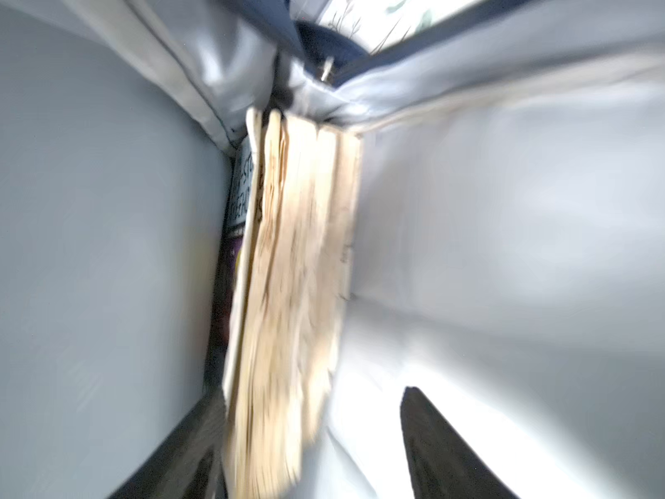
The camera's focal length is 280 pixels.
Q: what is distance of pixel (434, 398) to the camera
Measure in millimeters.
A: The depth is 163mm.
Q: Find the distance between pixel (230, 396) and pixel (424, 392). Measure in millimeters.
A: About 113mm, straight-line.
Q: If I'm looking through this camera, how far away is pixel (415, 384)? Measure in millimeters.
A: Looks like 172mm.
